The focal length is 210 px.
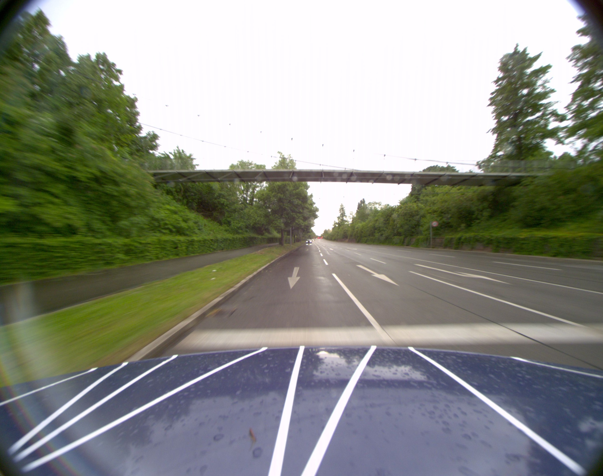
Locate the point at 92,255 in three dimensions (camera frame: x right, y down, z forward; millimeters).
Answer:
(-8250, 599, 8315)

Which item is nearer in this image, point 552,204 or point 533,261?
point 533,261

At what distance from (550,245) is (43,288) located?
23.5 meters

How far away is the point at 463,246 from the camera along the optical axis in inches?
768

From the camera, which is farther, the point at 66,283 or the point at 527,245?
the point at 527,245

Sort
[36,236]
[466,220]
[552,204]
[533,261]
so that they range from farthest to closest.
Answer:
[466,220]
[552,204]
[533,261]
[36,236]

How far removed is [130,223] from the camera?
33.9ft

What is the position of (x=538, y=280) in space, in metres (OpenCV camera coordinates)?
(8.72, 1.47, 7.81)

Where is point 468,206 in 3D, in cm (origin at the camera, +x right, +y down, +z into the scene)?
(1700, -341, 2165)

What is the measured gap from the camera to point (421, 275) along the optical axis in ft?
30.2

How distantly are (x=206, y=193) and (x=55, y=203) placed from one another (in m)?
20.5

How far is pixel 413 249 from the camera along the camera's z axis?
87.8 ft

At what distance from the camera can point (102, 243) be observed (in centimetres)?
862

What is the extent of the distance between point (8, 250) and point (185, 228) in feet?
28.6

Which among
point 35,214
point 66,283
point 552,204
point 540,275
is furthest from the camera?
point 552,204

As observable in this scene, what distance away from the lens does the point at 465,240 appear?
19143mm

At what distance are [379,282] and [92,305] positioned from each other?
326 inches

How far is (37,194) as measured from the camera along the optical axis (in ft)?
26.7

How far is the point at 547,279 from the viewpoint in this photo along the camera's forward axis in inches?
315

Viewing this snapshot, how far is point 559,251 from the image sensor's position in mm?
12006

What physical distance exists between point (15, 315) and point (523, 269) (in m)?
17.6

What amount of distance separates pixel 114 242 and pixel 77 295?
4.82 metres
